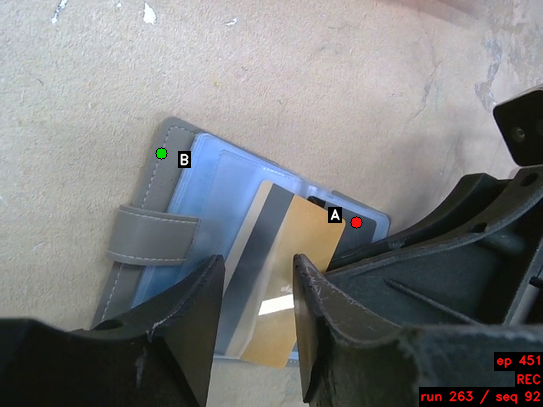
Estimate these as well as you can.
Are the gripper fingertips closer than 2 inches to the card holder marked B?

No.

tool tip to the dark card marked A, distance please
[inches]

2.9

